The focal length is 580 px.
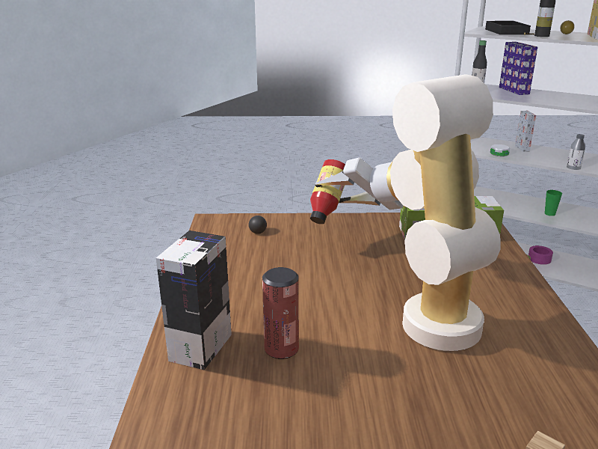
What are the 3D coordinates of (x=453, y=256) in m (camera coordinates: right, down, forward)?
(0.218, 0.045, 0.820)

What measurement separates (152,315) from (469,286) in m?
1.841

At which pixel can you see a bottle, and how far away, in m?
[326, 194], 1.117 m

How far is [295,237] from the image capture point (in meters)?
1.248

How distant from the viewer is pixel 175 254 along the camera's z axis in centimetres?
80.4

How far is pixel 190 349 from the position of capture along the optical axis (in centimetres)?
84.7

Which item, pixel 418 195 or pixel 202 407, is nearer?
pixel 202 407

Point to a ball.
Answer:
(257, 224)

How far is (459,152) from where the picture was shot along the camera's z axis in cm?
81.6

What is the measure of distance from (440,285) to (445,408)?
0.597 feet

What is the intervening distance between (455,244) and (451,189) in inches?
3.06

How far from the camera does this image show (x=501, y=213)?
1.202 m

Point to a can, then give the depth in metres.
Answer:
(281,312), 0.837 metres

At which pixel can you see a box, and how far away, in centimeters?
[195, 298], 80.3 centimeters

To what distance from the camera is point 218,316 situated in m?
0.875

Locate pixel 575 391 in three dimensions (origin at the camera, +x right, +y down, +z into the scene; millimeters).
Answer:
(389, 233, 815)

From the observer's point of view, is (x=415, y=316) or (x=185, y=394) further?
(x=415, y=316)

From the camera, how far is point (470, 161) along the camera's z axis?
834 millimetres

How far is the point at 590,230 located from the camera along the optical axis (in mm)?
2578

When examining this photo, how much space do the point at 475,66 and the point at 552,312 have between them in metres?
1.857

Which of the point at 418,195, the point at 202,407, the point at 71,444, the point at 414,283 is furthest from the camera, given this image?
the point at 71,444
